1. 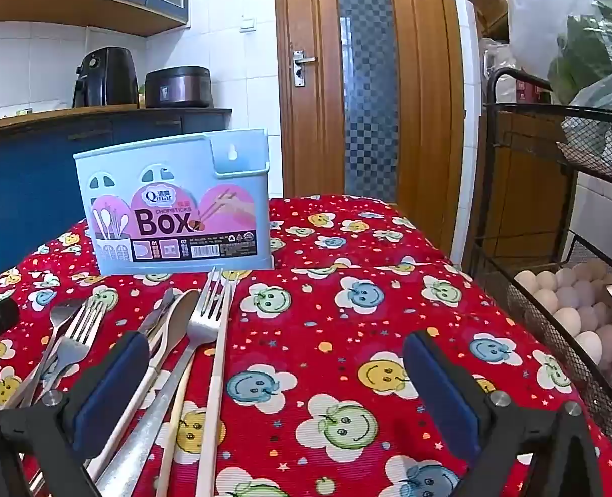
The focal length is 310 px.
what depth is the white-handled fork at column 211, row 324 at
197 millimetres
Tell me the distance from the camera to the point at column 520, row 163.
750 millimetres
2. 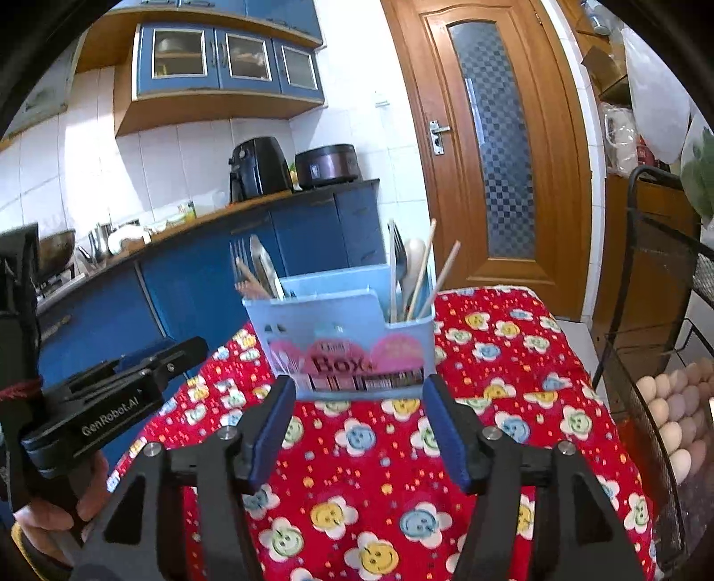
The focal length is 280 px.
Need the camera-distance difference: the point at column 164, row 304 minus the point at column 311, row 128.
-826 millimetres
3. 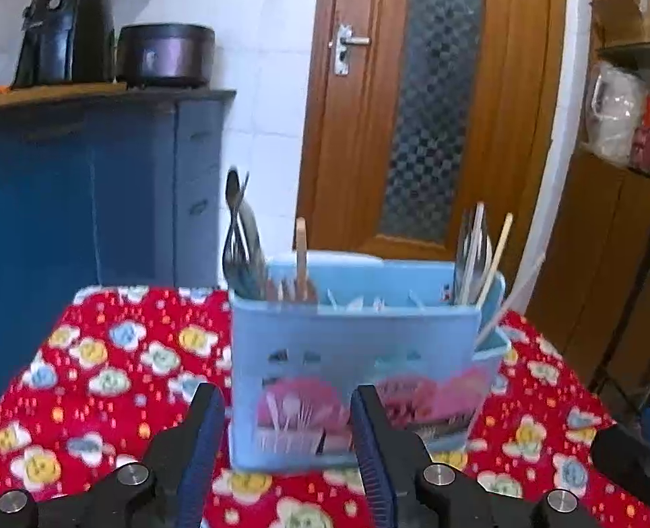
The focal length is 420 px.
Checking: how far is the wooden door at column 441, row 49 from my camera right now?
1226 millimetres
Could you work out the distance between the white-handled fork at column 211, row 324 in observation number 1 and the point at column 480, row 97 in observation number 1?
1427 millimetres
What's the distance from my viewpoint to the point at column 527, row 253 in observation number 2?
1165 millimetres
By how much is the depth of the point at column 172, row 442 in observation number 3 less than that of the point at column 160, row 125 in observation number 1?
857 millimetres
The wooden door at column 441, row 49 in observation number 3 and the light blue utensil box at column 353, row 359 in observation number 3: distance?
1317 millimetres
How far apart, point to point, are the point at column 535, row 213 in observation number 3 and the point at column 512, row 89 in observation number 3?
453 millimetres
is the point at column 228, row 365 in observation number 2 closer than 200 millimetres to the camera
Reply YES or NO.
NO
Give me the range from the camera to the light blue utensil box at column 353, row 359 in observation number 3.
229 millimetres
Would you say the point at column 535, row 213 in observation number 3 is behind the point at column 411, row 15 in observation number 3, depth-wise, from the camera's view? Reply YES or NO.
YES
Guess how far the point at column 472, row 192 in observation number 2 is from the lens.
1160 millimetres
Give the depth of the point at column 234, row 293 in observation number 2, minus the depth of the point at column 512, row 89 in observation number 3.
-501 millimetres
